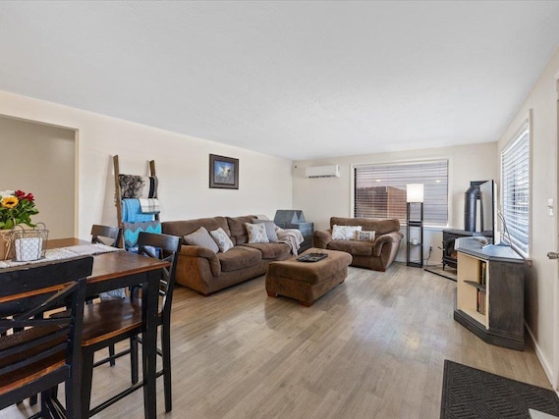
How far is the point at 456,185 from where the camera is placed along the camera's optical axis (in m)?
5.07

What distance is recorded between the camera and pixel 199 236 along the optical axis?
3859mm

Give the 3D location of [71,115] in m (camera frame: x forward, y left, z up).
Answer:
(3.04, 2.41, 1.09)

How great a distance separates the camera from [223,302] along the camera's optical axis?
10.5ft

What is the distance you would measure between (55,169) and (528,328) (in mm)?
6252

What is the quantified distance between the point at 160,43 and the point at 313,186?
5143 millimetres

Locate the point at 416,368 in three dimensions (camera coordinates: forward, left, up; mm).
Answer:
(2030, -990, -1161)

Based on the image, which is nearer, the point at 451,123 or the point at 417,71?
the point at 417,71

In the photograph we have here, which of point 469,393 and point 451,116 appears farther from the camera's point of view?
point 451,116

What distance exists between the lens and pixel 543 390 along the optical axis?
1852 millimetres

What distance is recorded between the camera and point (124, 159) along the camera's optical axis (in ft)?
11.7

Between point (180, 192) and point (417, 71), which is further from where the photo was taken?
point (180, 192)

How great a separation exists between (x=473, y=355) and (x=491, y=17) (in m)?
2.37

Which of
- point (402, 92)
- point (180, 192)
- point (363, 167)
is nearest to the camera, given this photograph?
point (402, 92)

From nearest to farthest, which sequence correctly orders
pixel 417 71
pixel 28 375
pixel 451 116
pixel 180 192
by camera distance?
pixel 28 375 < pixel 417 71 < pixel 451 116 < pixel 180 192

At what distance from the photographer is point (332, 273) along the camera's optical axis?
11.3 ft

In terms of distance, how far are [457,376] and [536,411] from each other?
1.30ft

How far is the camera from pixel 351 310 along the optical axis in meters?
3.05

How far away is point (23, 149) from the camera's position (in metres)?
3.81

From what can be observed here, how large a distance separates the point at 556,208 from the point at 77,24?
3263 millimetres

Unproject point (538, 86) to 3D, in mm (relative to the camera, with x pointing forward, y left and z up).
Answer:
(2402, -2187, 1038)

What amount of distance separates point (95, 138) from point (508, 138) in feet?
17.4

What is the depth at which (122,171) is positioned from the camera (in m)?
3.55
